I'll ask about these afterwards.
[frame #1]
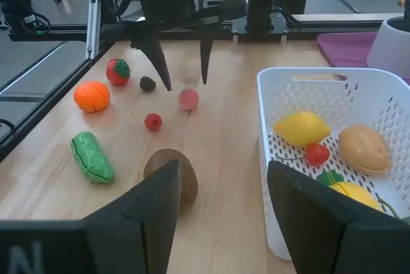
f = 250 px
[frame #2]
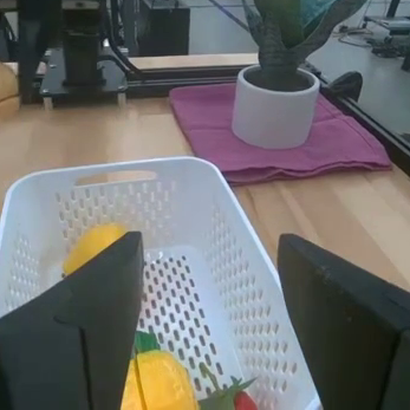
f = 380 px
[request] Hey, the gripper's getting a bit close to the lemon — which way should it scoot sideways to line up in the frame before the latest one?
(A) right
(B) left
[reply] (A)
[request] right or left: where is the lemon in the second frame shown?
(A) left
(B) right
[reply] (A)
